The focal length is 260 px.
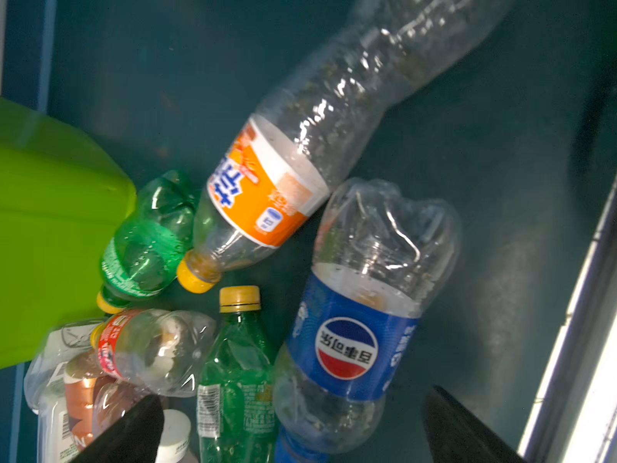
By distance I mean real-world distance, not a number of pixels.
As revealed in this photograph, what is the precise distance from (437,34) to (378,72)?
2.7 cm

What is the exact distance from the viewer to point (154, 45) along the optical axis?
0.954ft

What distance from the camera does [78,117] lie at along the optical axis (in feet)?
1.229

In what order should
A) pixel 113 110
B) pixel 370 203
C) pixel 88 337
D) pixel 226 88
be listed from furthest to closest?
pixel 113 110, pixel 88 337, pixel 226 88, pixel 370 203

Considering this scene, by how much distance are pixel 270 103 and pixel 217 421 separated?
180 millimetres

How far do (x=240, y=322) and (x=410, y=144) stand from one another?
0.150m

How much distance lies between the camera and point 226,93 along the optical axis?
23.4 cm

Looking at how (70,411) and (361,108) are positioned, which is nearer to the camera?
(361,108)

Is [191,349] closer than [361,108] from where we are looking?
No

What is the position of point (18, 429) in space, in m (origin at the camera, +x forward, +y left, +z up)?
(0.422, 0.564, -0.356)

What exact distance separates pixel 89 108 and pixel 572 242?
0.519m

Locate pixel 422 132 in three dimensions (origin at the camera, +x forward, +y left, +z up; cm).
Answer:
(15.8, -6.4, 5.1)

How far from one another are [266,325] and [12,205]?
0.743ft

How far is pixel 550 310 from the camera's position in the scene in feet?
0.419

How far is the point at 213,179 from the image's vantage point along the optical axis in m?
0.149

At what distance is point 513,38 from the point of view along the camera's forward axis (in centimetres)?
14.3

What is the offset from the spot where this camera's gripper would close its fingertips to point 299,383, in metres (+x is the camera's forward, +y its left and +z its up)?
(0.029, -0.004, -0.009)

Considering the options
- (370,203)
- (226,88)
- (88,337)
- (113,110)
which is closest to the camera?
(370,203)

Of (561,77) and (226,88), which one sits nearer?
(561,77)

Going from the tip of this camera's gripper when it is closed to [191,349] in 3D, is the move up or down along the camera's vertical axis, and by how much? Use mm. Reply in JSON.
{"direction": "down", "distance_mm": 21}

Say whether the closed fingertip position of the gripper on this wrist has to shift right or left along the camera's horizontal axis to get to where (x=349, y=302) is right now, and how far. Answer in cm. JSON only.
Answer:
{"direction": "right", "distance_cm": 2.6}

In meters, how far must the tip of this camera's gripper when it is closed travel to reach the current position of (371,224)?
0.073

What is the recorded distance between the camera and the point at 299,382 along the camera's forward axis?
11.8 centimetres

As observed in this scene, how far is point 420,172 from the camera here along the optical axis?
15.6 centimetres

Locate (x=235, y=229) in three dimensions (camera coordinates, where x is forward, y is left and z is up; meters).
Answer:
(0.144, 0.042, 0.000)

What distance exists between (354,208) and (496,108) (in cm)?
9.3

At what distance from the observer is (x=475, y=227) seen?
14.3 centimetres
